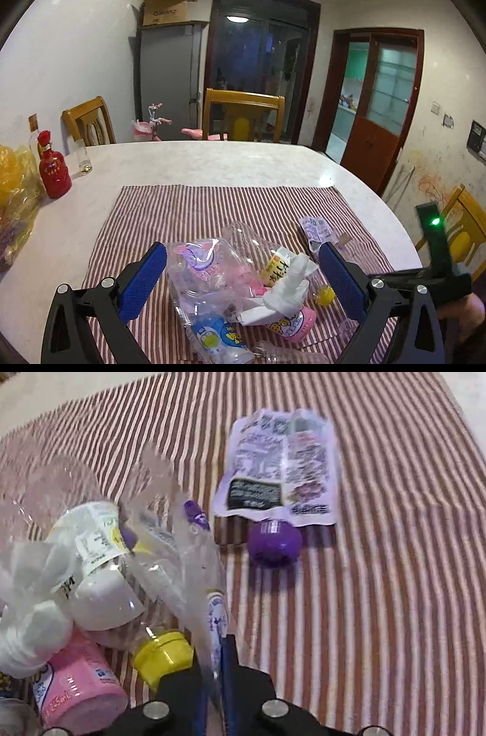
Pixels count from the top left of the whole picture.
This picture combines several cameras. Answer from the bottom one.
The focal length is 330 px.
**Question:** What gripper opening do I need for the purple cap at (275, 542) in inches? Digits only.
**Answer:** 1.3

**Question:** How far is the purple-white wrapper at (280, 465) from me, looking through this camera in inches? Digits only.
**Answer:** 8.1

